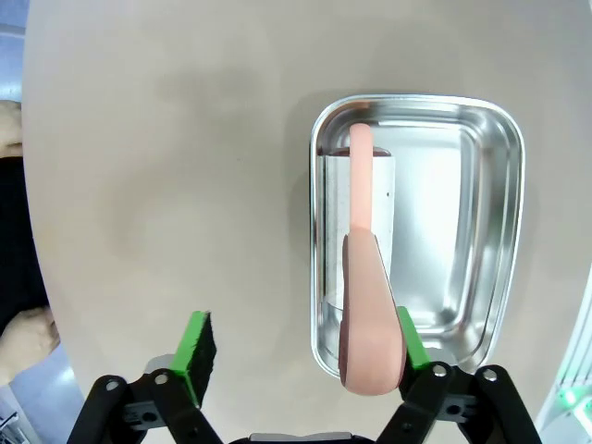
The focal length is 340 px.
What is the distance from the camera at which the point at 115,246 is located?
0.30 m

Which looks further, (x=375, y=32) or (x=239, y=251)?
(x=239, y=251)

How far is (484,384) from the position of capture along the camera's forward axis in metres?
0.09

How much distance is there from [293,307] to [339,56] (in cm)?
19.9

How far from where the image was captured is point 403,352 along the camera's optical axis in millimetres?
108

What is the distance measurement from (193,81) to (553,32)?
297 mm

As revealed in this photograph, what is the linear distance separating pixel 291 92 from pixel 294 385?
0.26m

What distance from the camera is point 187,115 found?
0.25 m

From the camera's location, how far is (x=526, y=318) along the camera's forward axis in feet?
0.77

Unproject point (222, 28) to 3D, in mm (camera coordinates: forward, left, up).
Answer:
(228, 57, 156)

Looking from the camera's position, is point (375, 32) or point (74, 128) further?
point (74, 128)

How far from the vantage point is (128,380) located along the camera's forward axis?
0.34m

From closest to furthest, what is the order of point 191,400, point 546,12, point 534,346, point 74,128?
point 191,400 < point 546,12 < point 534,346 < point 74,128

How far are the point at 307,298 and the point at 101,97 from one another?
0.26 m

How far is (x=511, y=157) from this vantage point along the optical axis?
0.558 ft

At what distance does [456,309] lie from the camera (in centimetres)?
24.1

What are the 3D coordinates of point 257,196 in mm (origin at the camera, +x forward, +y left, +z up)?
(256, 28, 23)

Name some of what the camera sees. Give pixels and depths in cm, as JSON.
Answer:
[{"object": "steel pan", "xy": [490, 232], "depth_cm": 20.3}]
